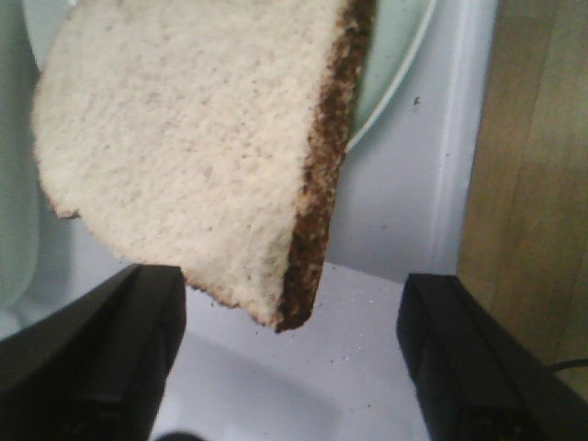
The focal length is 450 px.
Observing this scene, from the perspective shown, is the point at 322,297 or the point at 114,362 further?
the point at 322,297

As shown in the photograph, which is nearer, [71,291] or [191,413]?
[191,413]

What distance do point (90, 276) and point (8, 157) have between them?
0.078m

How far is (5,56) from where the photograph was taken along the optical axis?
197mm

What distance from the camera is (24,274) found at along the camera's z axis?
0.730ft

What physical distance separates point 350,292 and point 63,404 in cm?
11.8

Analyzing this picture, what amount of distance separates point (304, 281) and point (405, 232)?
0.045 meters

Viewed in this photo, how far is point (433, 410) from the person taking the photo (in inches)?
3.49

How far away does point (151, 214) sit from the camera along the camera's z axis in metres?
0.165

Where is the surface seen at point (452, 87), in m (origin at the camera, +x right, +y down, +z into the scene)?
(0.049, -0.035, 0.141)

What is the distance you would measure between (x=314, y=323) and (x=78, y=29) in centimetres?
15.3

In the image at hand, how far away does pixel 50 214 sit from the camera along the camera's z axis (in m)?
0.255

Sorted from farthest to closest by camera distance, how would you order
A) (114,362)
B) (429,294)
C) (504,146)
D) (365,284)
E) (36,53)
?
(504,146) > (36,53) > (365,284) > (429,294) > (114,362)

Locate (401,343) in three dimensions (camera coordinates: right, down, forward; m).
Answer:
(0.027, 0.036, 0.113)

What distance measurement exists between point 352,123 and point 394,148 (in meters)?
0.021

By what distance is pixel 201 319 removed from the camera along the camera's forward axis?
0.708 feet

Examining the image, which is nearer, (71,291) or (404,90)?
(404,90)

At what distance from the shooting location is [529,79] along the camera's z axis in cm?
79.7

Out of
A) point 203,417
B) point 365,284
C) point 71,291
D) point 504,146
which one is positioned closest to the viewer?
point 365,284

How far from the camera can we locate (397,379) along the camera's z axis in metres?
0.171

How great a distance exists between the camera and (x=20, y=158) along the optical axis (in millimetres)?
212

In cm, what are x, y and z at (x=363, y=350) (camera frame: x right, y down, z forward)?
(2.7, 5.8, 17.5)

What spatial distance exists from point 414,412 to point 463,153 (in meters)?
0.098
